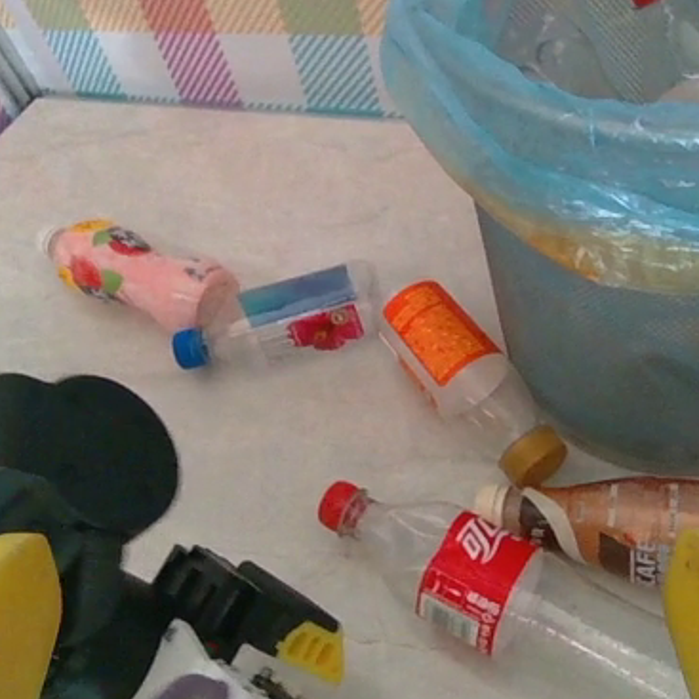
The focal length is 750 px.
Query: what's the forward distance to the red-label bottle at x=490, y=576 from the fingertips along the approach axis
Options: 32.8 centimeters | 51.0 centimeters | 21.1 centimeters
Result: 21.1 centimeters
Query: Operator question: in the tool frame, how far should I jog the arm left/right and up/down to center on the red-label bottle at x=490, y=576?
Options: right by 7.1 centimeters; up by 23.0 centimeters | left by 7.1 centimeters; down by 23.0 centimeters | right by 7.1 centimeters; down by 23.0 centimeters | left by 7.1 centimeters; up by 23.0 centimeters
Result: right by 7.1 centimeters; down by 23.0 centimeters
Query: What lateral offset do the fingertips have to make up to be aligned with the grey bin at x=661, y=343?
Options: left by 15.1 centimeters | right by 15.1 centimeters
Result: right by 15.1 centimeters
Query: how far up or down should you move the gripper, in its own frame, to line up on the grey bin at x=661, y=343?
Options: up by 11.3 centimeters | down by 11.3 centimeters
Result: down by 11.3 centimeters
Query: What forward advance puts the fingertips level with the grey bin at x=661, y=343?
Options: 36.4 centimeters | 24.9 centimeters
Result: 24.9 centimeters
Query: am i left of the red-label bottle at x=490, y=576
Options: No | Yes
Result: Yes
